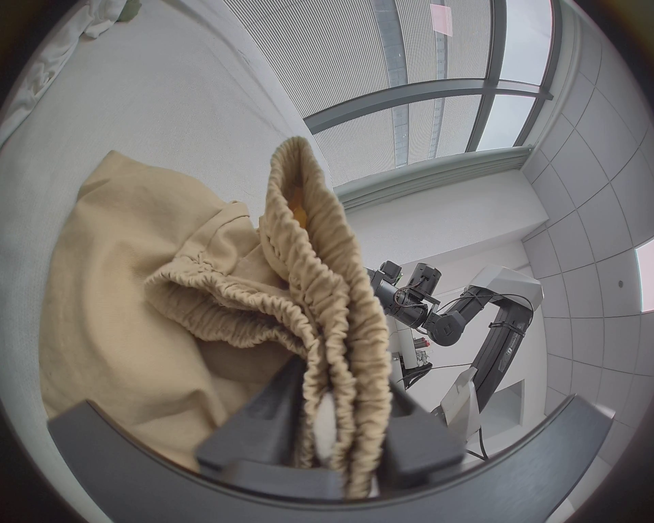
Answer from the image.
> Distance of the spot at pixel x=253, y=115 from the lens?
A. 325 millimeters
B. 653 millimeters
A
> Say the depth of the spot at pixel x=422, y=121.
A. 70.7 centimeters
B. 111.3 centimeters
B
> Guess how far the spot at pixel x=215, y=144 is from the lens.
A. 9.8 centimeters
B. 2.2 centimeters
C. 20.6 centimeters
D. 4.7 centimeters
C
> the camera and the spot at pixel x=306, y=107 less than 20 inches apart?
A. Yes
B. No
B
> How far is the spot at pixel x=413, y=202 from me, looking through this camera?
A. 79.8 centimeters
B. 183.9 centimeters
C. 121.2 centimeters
B
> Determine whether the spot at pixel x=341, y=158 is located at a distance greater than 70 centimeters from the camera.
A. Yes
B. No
A
